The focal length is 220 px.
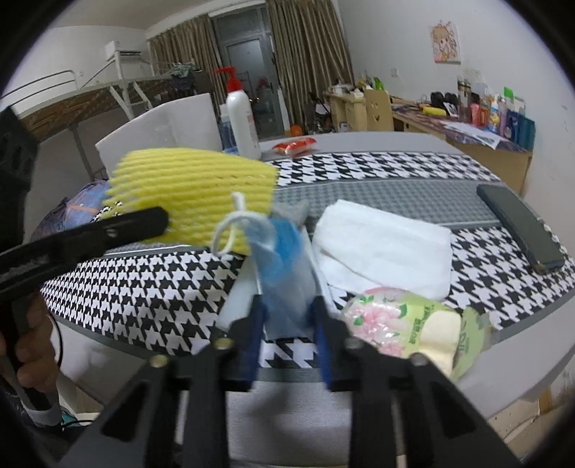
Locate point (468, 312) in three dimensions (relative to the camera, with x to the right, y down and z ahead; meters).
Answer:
(0.096, 0.036, 0.084)

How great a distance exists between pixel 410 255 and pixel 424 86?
1.828 metres

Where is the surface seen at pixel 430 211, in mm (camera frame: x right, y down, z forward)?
(161, -39, 210)

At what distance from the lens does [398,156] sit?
34.0cm

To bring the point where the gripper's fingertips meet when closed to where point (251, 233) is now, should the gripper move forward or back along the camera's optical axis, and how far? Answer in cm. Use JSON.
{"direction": "back", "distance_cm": 2.7}

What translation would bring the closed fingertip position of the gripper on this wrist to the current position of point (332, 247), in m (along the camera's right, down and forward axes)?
(0.035, -0.035, 0.047)

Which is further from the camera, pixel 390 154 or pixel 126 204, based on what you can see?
pixel 390 154

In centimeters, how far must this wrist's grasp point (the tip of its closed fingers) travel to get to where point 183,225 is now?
8.4

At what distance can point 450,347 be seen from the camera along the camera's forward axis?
0.081m

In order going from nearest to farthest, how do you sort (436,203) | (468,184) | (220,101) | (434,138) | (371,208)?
(371,208), (436,203), (468,184), (434,138), (220,101)

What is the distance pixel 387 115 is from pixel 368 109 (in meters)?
0.294

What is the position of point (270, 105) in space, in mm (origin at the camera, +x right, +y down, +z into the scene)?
(-308, -2473, 3344)

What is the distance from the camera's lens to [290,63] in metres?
2.673

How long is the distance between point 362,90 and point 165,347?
2998 mm

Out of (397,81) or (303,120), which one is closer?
(397,81)

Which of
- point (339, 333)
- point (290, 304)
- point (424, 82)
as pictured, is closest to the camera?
point (339, 333)

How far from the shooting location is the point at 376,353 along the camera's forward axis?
0.071 meters

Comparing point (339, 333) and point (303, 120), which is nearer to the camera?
point (339, 333)

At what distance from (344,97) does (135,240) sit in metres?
2.129

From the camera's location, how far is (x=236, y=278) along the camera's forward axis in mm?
184

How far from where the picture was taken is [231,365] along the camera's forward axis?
7.0 centimetres

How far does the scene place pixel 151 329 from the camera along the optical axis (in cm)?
15.1

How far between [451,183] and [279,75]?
3.748 meters

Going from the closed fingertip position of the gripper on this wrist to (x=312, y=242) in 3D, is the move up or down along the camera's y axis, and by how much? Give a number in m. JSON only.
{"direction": "up", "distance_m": 0.039}

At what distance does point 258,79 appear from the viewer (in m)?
3.017

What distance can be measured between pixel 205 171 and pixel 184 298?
0.111 metres

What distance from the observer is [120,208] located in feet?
0.356
